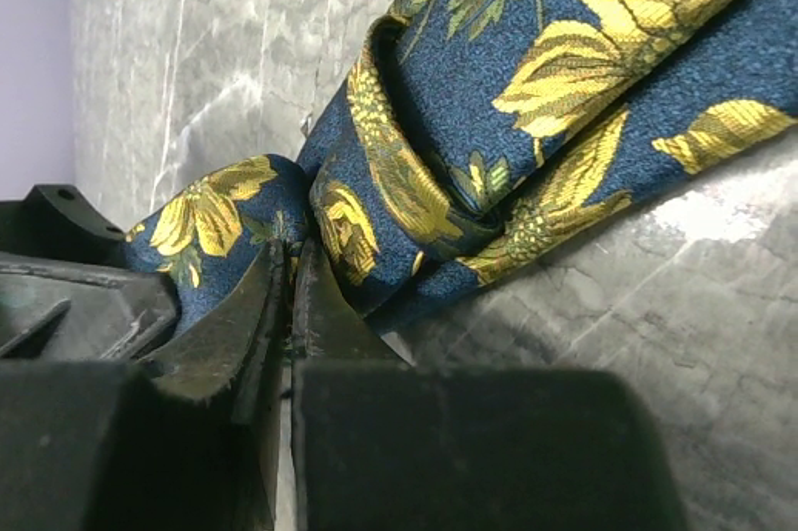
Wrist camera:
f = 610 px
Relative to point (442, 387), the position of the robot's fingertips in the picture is higher.
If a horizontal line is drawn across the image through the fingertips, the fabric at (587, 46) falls above it.
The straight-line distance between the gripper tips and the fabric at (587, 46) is 9.1 centimetres.
